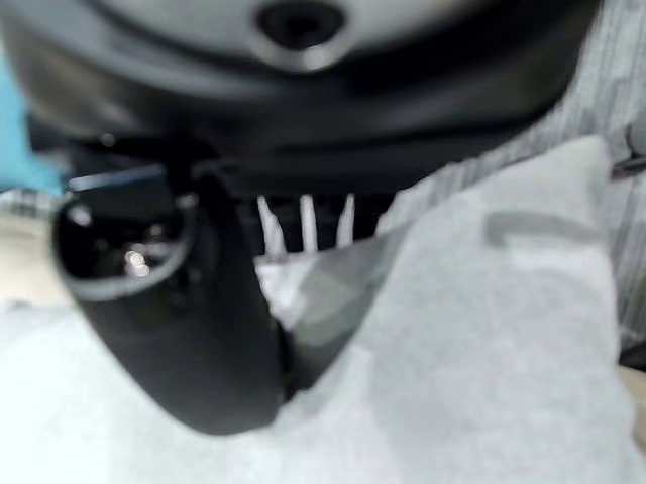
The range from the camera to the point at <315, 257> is 12 centimeters.
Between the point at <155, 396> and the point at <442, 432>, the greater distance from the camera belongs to the point at <442, 432>.
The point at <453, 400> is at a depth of 12 centimeters.
